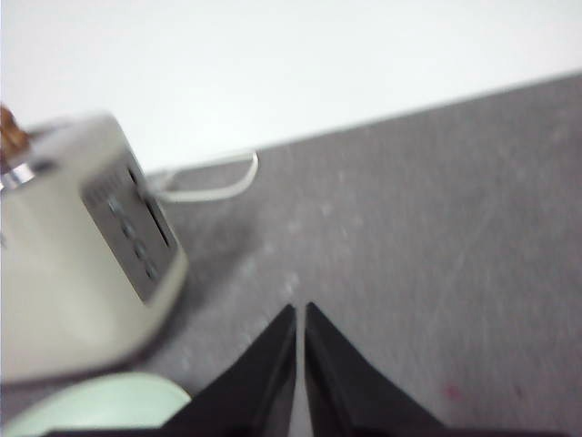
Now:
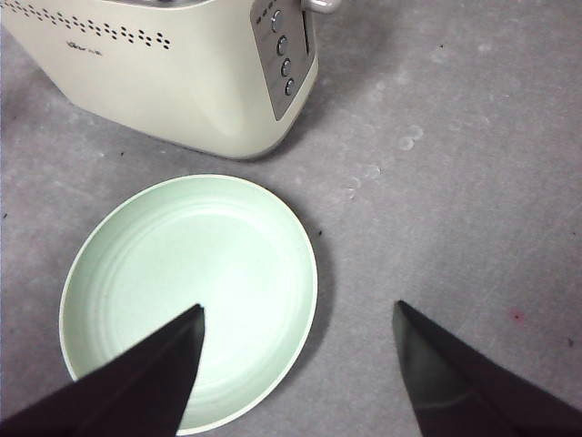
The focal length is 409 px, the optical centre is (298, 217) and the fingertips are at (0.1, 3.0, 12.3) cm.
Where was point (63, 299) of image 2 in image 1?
out of view
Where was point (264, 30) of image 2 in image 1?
[102, 213]
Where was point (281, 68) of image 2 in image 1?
[134, 251]
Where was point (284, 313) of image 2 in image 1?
out of view
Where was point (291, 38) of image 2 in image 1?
[140, 226]
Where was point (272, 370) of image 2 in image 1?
out of view
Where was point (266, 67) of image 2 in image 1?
[115, 248]
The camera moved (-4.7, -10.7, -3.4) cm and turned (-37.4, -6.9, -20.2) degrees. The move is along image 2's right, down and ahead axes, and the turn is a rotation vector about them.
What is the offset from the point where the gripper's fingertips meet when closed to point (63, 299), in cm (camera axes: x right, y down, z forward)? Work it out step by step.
In image 1: out of view, so can't triangulate
Depth ~ 31.9 cm
Right of the camera = (x - centre x) * depth / focal length = (63 - 298) * 31.9 / 409 = -18.3 cm
Down from the camera = (y - centre y) * depth / focal length = (299 - 217) * 31.9 / 409 = 6.4 cm
From the fingertips = (right, down, depth) - fingertips = (-18.3, 6.4, 31.9) - (0.1, 3.0, 12.3) = (-18.4, 3.4, 19.6) cm
Between the fingers? no
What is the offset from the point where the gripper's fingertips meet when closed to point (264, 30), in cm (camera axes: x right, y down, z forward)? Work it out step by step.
In image 1: (102, 213)
Lens distortion: small
With the camera's turn undone = (102, 213) rotated by (37.4, 6.9, 20.2) degrees = (180, -175)
Shift in y = -175 - 30 = -205 px
Pixels from centre = -175 - 217 = -392 px
Depth = (focal length * move down - pixels from centre * move ahead) / shift = (409 * (-10.7) - (-392) * (-3.4)) / (-205) = (-4376.3 - 1332.8) / (-205) = -5709.1 / (-205) = 27.8 cm
Right of the camera = (x - centre x) * depth / focal length = (264 - 298) * 27.8 / 409 = -2.3 cm
Down from the camera = (y - centre y) * depth / focal length = (30 - 217) * 27.8 / 409 = -12.7 cm
From the fingertips = (right, down, depth) - fingertips = (-2.3, -12.7, 27.8) - (0.1, 3.0, 12.3) = (-2.4, -15.7, 15.5) cm
Between the fingers? no
